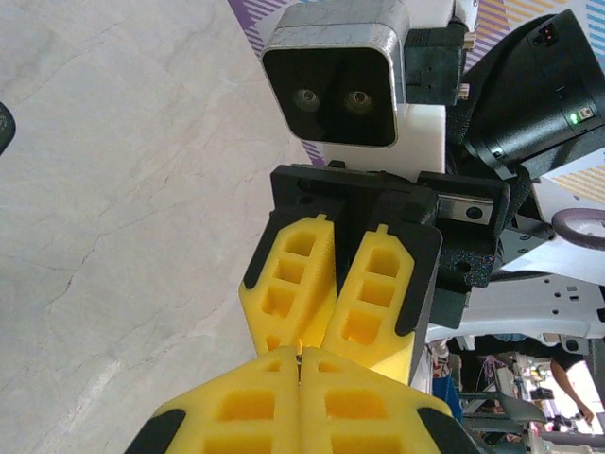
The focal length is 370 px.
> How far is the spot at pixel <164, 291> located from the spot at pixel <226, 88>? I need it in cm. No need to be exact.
roughly 29 centimetres
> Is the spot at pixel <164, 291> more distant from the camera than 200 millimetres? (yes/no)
yes
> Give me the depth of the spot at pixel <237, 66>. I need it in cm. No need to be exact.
53 centimetres from the camera.
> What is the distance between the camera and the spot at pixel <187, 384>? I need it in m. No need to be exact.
0.34 metres.
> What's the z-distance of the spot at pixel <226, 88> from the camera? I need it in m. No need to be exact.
The camera is 0.49 metres from the spot at pixel <226, 88>.
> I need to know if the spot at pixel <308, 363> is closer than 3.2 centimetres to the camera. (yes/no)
no
